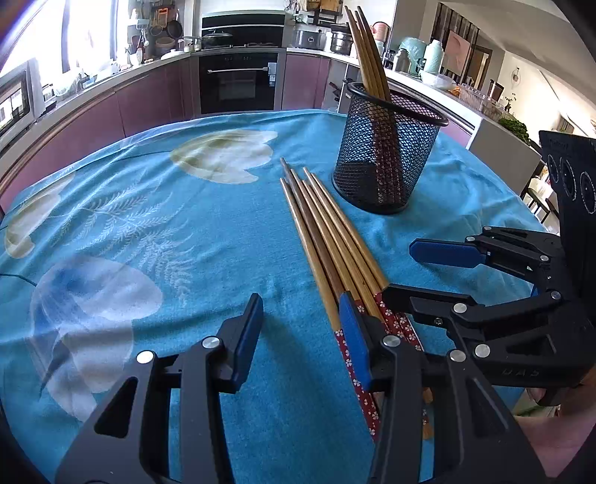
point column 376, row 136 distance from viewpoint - 15 centimeters
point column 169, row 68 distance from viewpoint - 112 centimeters
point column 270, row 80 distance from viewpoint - 184 centimeters
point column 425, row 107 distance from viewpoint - 17 centimeters
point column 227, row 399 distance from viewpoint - 9 centimeters
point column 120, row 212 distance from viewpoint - 16 centimeters
